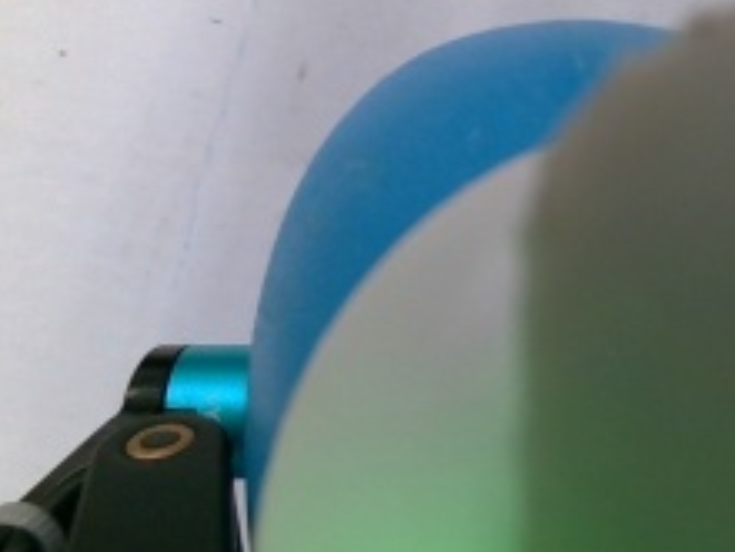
Which one's further back, pixel 8,352 or pixel 168,456?
[a] pixel 8,352
[b] pixel 168,456

[a]

What is the direct line distance between pixel 8,352 and pixel 105,158?
[a] 8.1 centimetres
[b] 15.9 centimetres

[a]

What's the distance to pixel 105,158 from the camera position?
[a] 84.0 centimetres
[b] 49.5 centimetres
[c] 29.2 centimetres

[c]

Estimate depth: pixel 75,386.
[a] 15.9 centimetres
[b] 28.7 centimetres

[b]

Roughly how far is pixel 71,182 from pixel 168,456 in the actual scene?
[a] 36.3 centimetres
[b] 23.5 centimetres
[c] 15.2 centimetres

[b]

